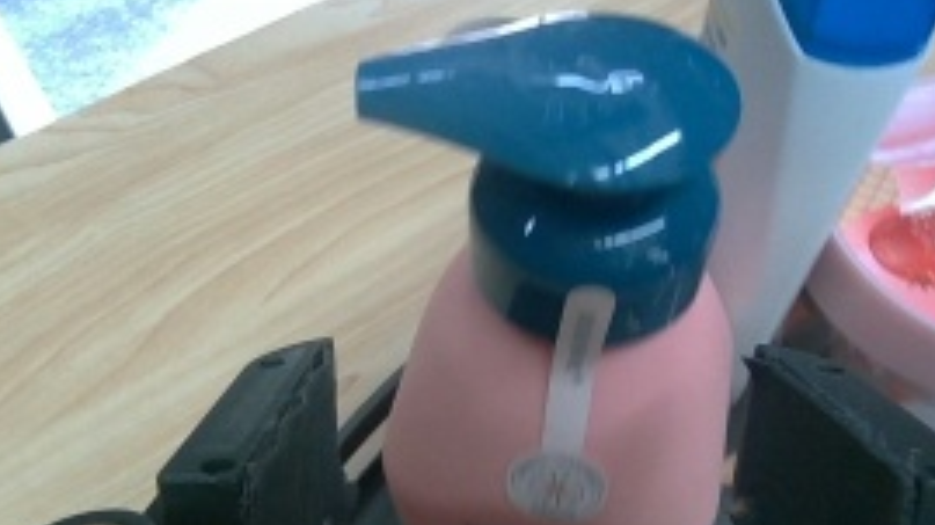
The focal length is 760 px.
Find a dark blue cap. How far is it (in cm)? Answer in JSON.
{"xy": [589, 99], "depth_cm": 10.2}
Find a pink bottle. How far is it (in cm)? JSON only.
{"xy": [557, 422], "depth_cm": 14.2}
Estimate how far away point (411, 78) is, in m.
0.101
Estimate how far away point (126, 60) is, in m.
1.341
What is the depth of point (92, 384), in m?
0.251
